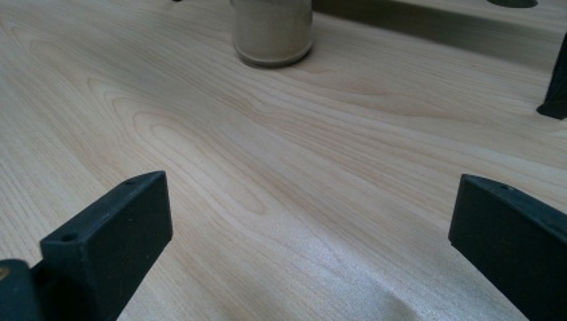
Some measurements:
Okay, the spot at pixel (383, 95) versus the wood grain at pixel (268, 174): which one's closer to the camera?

wood grain at pixel (268, 174)

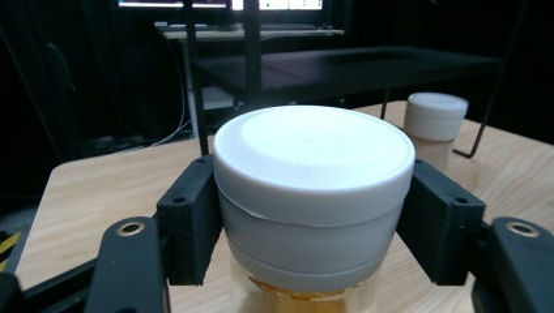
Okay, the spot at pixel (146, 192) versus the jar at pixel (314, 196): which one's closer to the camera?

jar at pixel (314, 196)

